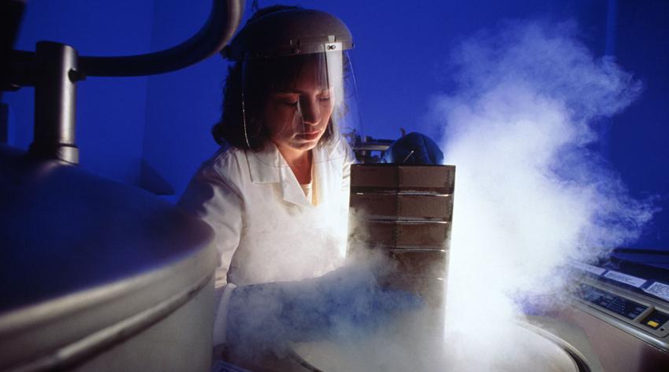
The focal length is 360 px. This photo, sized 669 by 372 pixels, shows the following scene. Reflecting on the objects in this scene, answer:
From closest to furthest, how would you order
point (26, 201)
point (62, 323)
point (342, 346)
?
1. point (62, 323)
2. point (26, 201)
3. point (342, 346)

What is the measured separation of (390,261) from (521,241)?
29.9 inches

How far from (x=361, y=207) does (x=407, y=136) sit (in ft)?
1.45

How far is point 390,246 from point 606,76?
199cm

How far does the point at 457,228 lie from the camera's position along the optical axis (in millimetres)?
1090

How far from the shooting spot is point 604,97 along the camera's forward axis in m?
1.98

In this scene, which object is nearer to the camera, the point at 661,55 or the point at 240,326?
the point at 240,326

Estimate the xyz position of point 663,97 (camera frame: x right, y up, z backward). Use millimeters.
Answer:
(1781, 478, -1972)

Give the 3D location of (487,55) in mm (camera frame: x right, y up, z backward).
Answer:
(886, 757, -2105)

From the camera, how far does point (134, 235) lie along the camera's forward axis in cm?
31

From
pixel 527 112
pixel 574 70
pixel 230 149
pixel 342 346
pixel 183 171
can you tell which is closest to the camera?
pixel 342 346

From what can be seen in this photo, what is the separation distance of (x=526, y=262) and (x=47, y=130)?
4.39ft

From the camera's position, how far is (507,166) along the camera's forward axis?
1.30 meters

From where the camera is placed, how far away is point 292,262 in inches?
52.0

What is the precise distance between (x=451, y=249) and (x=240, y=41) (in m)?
0.81

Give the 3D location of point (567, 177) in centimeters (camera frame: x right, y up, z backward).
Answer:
(116, 4, -182)

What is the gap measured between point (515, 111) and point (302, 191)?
110 cm

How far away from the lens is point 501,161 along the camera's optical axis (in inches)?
51.1

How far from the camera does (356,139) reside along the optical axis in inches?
49.4

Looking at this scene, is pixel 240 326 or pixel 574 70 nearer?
pixel 240 326

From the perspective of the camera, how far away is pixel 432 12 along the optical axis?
2264 mm

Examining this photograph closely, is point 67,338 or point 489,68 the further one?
point 489,68

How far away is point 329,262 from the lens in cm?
137
